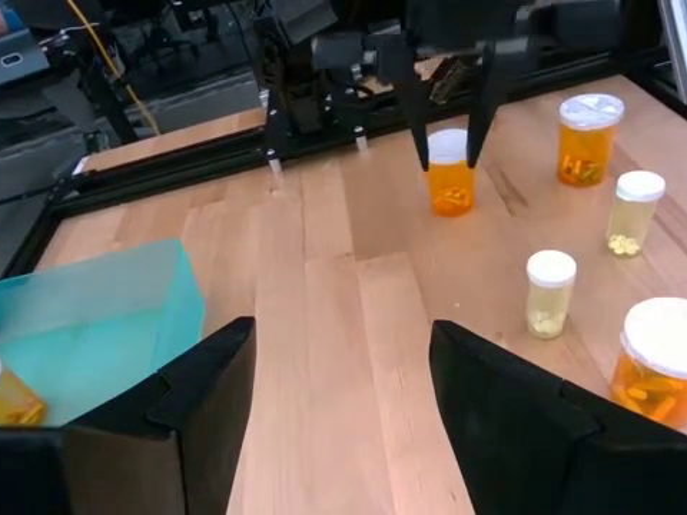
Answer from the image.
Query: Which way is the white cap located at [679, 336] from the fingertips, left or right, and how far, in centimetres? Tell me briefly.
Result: Approximately 17.3 cm to the right.
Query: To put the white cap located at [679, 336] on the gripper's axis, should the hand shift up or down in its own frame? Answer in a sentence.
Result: For pointing at the white cap located at [679, 336], the required vertical shift in the tool frame is down.
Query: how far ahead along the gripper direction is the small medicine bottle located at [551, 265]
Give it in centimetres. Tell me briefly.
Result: 16.8 cm or so.
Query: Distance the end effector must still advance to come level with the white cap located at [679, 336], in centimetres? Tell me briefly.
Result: Still 10.2 cm.
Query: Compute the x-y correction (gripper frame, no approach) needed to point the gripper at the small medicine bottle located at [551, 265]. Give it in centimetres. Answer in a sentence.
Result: The sideways and vertical offset from the gripper's axis to the small medicine bottle located at [551, 265] is 14.1 cm to the right and 4.2 cm down.
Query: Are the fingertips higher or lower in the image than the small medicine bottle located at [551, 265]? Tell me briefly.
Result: In the image, the fingertips appear lower than the small medicine bottle located at [551, 265].
